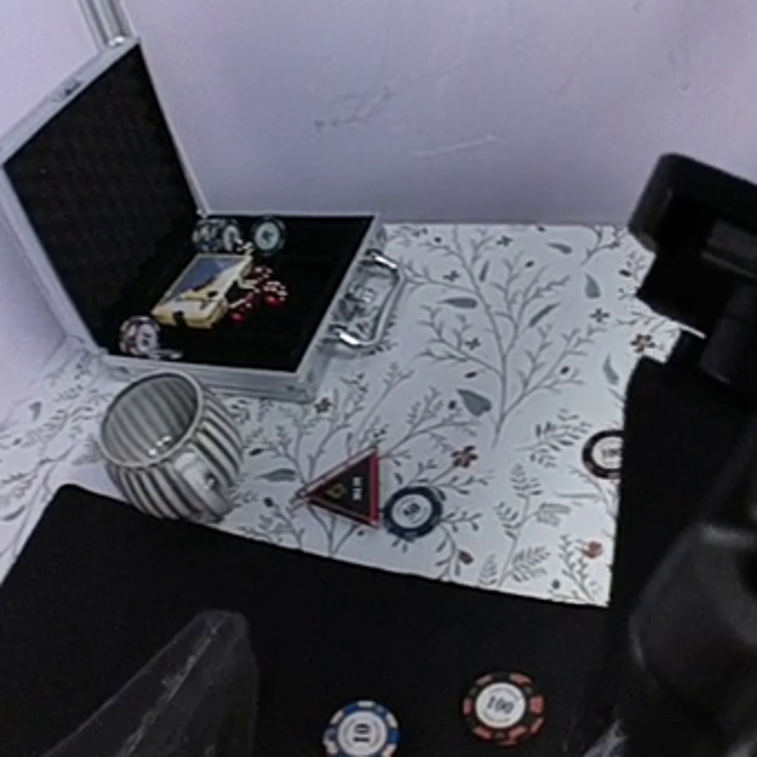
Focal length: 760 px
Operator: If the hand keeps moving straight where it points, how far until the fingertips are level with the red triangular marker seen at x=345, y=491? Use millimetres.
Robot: 325 millimetres
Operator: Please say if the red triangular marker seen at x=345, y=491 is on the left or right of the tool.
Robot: left
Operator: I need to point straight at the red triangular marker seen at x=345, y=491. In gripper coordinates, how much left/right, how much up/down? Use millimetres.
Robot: left by 91 millimetres; down by 266 millimetres
